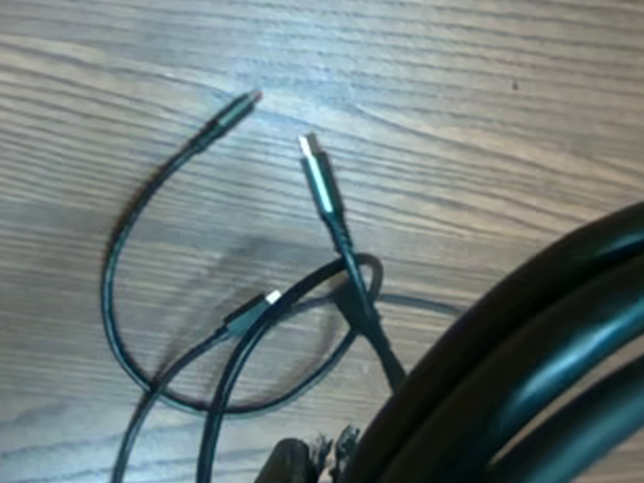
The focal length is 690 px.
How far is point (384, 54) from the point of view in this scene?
343 millimetres

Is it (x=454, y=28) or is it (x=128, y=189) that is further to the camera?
(x=454, y=28)

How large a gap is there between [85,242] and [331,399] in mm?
145

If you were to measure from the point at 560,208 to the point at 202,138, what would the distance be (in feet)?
0.64

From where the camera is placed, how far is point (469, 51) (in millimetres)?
352

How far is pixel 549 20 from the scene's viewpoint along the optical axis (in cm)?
36.0

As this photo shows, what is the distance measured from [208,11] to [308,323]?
0.519 ft

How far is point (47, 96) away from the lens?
31.0 centimetres

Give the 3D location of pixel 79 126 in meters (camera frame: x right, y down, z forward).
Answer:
(-0.110, -0.053, 0.314)

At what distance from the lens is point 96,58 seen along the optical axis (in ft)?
1.02

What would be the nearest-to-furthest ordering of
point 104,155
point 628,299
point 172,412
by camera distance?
1. point 628,299
2. point 104,155
3. point 172,412

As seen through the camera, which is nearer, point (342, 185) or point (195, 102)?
point (195, 102)

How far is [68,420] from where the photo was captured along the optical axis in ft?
1.08

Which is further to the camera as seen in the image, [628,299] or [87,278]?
[87,278]

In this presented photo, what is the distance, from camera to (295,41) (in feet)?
1.09

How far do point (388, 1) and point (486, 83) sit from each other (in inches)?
2.61

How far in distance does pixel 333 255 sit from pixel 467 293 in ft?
0.25

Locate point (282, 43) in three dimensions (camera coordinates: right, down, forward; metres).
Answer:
(-0.019, -0.095, 0.330)

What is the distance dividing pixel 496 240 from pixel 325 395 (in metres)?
0.12

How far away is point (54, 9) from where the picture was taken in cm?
30.6

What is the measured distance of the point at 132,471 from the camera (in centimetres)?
34.0

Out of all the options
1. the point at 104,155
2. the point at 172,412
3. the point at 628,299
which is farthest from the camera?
the point at 172,412

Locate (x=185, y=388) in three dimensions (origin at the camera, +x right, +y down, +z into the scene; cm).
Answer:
(-6.7, 7.2, 34.1)
